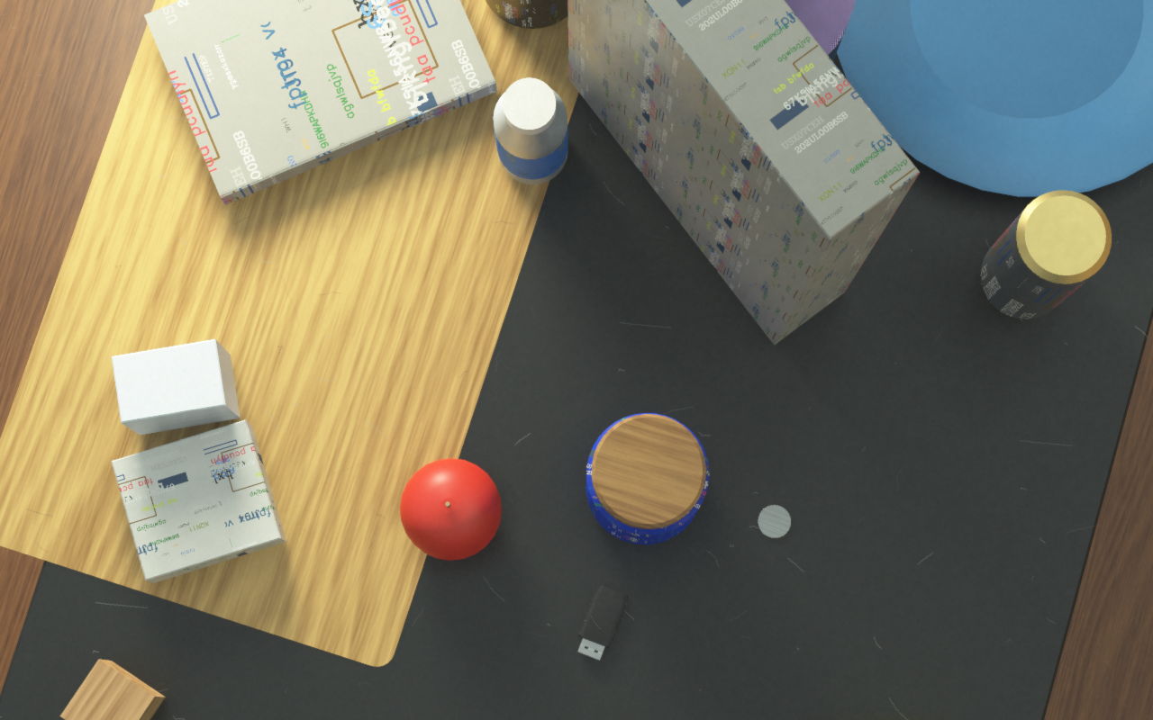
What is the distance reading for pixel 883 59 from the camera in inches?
60.64

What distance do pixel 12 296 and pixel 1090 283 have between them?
3.474ft

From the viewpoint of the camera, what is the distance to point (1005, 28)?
5.092 ft

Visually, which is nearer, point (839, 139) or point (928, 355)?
point (839, 139)

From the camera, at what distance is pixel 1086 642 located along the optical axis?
217.8 cm

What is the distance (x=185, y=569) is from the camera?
1.49 meters

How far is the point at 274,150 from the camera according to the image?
1524mm

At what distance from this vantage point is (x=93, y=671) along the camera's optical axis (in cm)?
146.3

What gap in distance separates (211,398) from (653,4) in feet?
1.32

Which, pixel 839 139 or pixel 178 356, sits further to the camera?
pixel 178 356

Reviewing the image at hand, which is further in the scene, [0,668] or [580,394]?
[0,668]

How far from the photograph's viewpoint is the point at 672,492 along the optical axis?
1.41 m

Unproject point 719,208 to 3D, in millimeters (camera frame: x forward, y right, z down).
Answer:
(1390, 78, -83)

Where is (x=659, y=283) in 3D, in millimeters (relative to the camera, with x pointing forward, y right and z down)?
(1534, 50, -47)

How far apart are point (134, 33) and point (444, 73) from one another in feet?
2.62

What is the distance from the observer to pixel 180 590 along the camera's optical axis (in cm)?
150.8

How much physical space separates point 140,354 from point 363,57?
228mm
